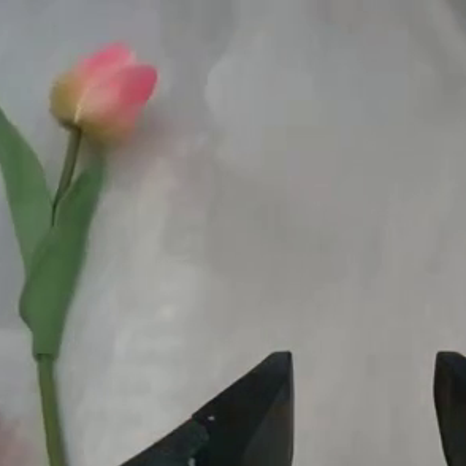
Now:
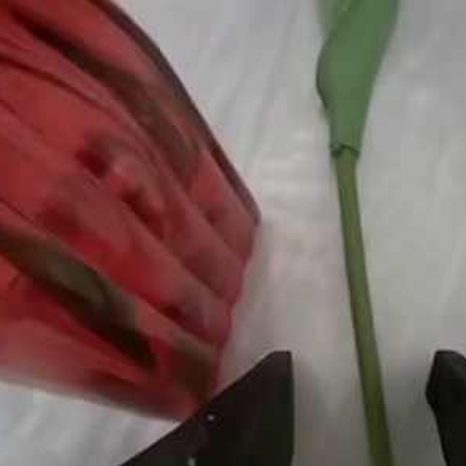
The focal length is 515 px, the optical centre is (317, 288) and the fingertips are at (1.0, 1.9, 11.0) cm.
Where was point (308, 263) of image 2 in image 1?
[23, 431]
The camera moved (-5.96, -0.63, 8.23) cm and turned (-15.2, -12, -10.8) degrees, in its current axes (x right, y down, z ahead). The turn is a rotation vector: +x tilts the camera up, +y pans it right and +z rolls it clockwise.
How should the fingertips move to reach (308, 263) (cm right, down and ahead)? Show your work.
Same point in image 1: (23, 431)
Lens distortion: small
Corrected for the turn = (23, 431) rotated by (15.2, 12, 10.8) degrees = (151, 244)
Shift in x = 151 - 308 = -157 px
Pixels from centre = 151 - 317 = -166 px
Depth = (focal length × move right - pixels from centre × move ahead) / shift = (515 × (-5.96) - (-166) × 8.23) / (-157) = (-3069.4 - (-1366.18)) / (-157) = -1703.22 / (-157) = 10.8 cm
Right of the camera = (x - centre x) × depth / focal length = (308 - 317) × 10.8 / 515 = -0.2 cm
Down from the camera = (y - centre y) × depth / focal length = (263 - 288) × 10.8 / 515 = -0.5 cm
Offset = (right, down, depth) - fingertips = (-0.2, -0.5, 10.8) - (1.0, 1.9, 11.0) = (-1.2, -2.4, -0.2) cm
Would closing now pinch that exact spot? no
